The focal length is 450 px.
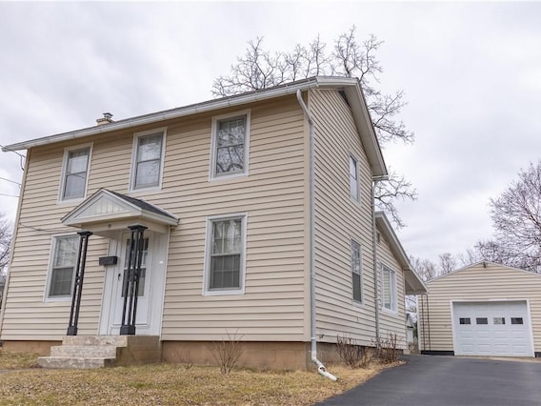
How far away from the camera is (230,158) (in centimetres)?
986

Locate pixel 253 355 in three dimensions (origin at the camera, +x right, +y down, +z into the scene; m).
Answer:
(-0.30, 2.79, 8.32)

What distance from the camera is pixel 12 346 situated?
35.9ft

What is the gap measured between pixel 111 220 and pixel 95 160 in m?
2.81

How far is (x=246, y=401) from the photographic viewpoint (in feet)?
17.3

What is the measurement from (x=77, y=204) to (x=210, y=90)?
484 inches

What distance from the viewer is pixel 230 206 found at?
941cm

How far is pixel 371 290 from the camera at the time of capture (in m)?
12.2

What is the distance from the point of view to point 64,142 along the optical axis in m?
11.9

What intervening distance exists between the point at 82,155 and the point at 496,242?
80.0ft

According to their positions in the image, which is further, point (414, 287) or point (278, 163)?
point (414, 287)

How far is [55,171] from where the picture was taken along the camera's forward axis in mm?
11918

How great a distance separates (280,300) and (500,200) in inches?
893

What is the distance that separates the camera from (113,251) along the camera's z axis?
1028 centimetres

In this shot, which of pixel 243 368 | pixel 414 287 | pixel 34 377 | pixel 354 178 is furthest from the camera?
pixel 414 287

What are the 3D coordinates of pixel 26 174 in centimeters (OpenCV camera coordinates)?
(-652, -75, 1230)

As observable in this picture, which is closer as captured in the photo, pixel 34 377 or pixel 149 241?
pixel 34 377

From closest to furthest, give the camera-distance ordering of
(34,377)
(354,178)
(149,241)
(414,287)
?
(34,377)
(149,241)
(354,178)
(414,287)

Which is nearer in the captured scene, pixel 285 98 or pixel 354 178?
pixel 285 98

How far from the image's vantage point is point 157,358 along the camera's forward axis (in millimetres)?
8997

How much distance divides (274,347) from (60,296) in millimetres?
5610

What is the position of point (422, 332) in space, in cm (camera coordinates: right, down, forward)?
(696, 591, 2064)

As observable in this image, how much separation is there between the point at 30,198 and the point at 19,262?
1.68 meters
